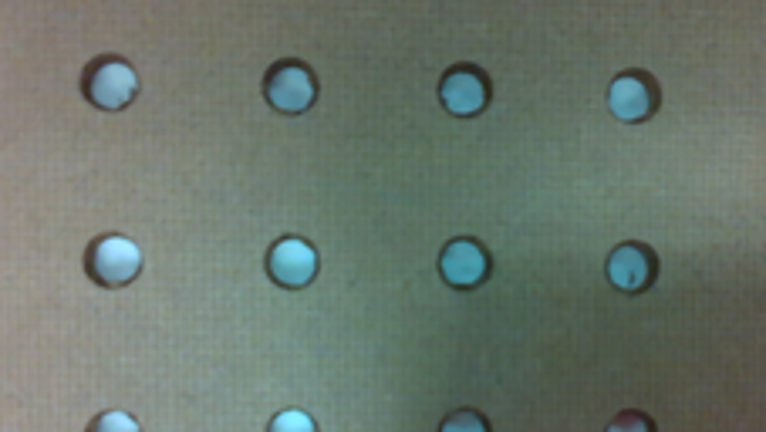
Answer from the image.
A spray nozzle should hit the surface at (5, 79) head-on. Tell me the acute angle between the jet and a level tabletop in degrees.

90°

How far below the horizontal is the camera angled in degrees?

86°

